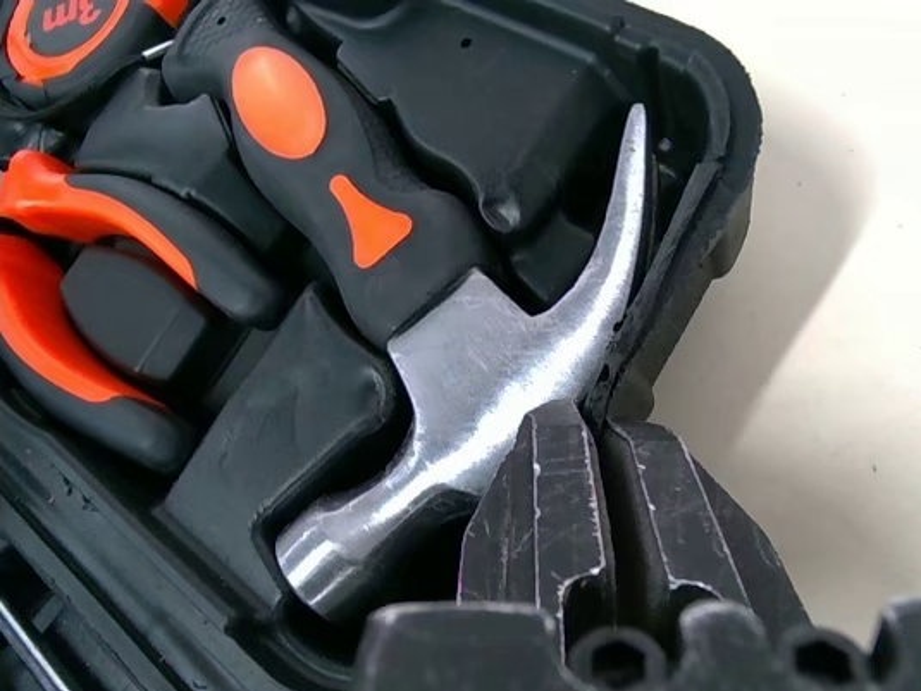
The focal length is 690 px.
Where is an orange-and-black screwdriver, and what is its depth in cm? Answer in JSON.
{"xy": [396, 240], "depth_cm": 12.8}
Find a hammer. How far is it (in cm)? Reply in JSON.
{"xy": [479, 362], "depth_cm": 11.4}
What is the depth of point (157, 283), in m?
0.144
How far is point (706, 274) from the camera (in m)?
0.114
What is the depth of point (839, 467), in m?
0.115
